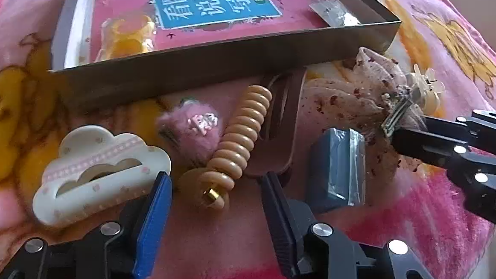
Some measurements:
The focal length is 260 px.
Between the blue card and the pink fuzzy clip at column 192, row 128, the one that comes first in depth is the pink fuzzy clip.
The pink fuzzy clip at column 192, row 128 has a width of thirty millimetres.
